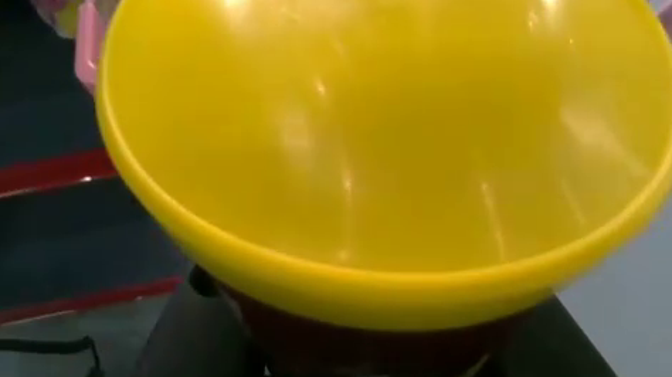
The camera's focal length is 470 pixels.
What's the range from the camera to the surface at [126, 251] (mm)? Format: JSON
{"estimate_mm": 885}
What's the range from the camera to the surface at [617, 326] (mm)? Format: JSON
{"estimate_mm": 927}
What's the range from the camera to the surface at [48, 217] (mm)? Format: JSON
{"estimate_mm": 900}
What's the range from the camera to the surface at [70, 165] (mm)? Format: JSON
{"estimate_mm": 533}
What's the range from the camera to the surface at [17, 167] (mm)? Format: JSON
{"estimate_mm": 519}
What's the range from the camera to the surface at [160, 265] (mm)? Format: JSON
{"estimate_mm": 880}
